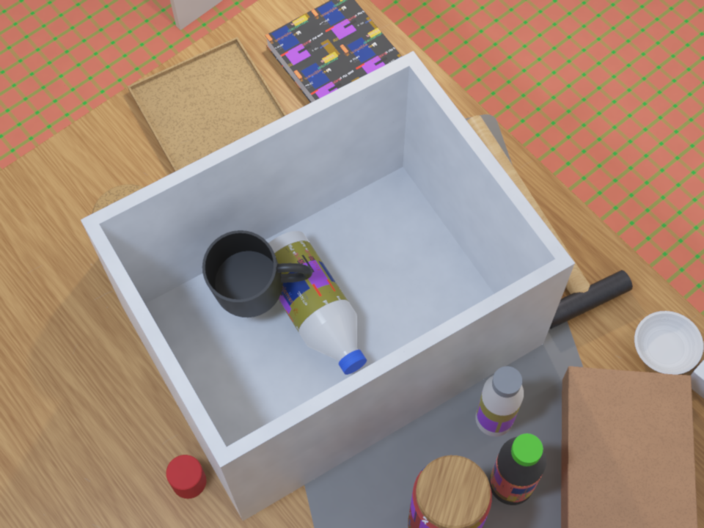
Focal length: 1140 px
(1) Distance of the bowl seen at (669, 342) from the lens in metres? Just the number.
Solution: 1.33
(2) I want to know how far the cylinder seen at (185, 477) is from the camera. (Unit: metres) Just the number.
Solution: 1.23
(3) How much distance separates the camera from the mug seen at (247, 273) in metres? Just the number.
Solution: 1.30
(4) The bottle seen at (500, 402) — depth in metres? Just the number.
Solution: 1.19
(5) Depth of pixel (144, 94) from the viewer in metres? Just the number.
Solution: 1.48
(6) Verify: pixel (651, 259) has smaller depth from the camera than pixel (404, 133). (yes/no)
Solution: no
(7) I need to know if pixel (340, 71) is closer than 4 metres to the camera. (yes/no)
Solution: yes
